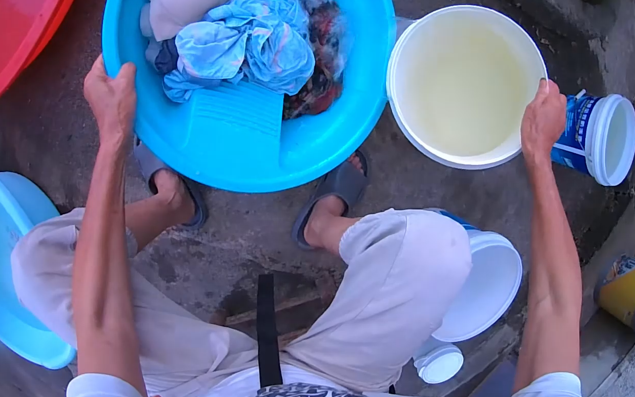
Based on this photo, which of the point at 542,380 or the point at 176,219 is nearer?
the point at 542,380

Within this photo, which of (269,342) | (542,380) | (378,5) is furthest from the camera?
(378,5)

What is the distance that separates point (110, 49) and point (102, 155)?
13.6cm

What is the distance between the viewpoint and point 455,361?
79.9 cm

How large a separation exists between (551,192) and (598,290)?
1.317 metres

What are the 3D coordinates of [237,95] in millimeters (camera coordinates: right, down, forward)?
(-123, -154, 448)

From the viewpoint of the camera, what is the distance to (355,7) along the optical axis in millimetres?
510

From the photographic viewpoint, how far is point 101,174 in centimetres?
29.0

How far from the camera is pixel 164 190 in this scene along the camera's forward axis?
1.868 ft

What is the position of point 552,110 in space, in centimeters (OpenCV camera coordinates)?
(33.5, -11.7, 34.4)

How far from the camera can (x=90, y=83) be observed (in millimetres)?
287

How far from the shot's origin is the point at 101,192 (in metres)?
0.286

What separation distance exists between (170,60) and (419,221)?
41.2cm

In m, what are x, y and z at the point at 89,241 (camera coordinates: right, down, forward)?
(-0.238, 0.052, 0.264)

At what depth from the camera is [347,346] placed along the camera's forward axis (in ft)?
1.292

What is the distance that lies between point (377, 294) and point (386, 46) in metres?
0.420

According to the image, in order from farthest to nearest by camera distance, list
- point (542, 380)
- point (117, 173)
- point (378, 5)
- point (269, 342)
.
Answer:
point (378, 5), point (269, 342), point (117, 173), point (542, 380)

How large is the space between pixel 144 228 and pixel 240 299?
378mm

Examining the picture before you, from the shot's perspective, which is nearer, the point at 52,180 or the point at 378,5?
the point at 378,5

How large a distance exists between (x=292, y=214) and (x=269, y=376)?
0.395 metres

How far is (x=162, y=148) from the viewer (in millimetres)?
375

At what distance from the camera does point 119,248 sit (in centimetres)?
29.4

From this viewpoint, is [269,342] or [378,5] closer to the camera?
[269,342]
